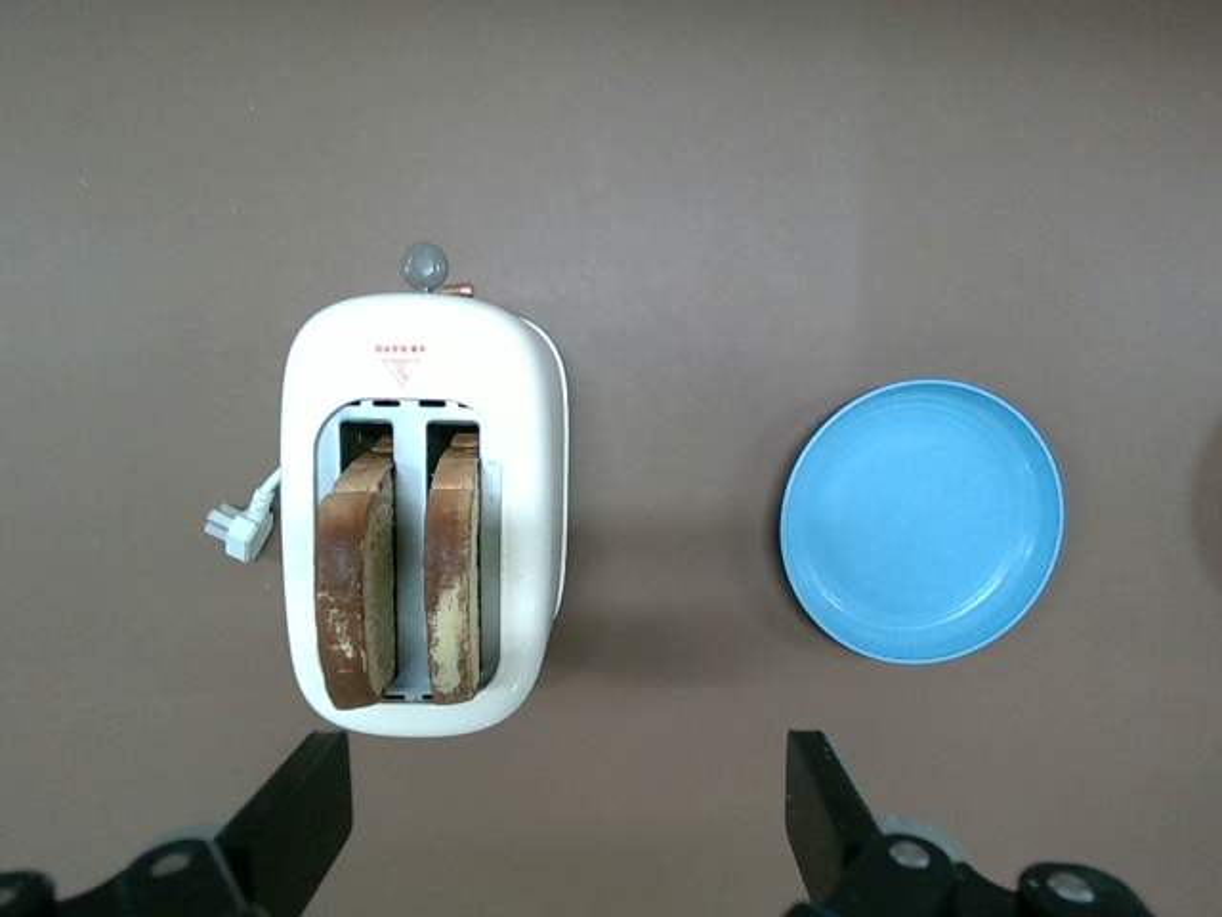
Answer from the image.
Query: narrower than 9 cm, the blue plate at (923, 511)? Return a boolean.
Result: false
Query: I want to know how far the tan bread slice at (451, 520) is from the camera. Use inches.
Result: 11.8 in
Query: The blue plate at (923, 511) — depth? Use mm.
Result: 524 mm
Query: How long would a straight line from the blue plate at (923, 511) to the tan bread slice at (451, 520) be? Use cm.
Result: 36.2 cm
